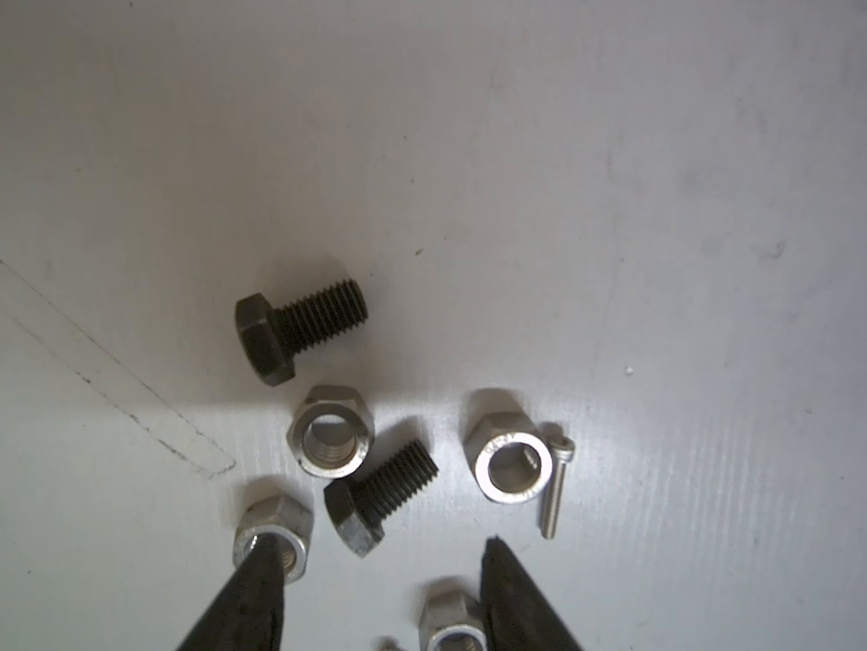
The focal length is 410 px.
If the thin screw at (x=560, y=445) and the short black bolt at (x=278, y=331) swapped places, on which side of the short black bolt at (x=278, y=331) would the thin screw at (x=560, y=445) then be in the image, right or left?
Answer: Left.
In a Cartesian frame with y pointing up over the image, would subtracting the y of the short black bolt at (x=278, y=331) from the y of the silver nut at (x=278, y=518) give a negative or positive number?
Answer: Negative.
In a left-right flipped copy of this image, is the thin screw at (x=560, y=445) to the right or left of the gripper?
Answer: Left.
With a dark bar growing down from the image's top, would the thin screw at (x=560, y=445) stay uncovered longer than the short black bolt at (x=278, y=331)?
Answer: Yes.
